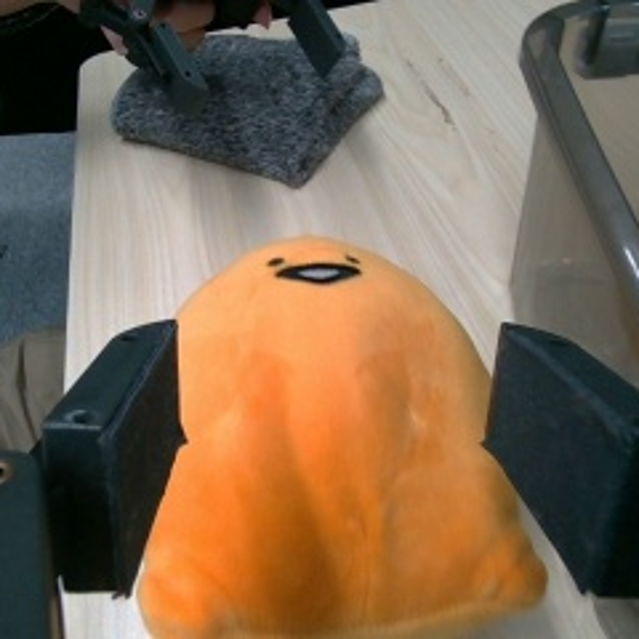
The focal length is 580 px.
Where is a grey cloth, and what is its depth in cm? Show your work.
Pixel: (278, 115)
Edge pixels: (113, 110), (366, 110)
Span in pixels = 366 - 113 = 253 px
Real span ≈ 17.7 cm
Distance = focal length × real span / span in pixels = 580 × 17.7 / 253 = 40.6 cm
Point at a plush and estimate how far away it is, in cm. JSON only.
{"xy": [336, 531], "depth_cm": 14.3}
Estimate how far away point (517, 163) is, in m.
0.367
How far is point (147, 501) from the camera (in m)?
0.083
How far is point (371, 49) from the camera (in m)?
0.469
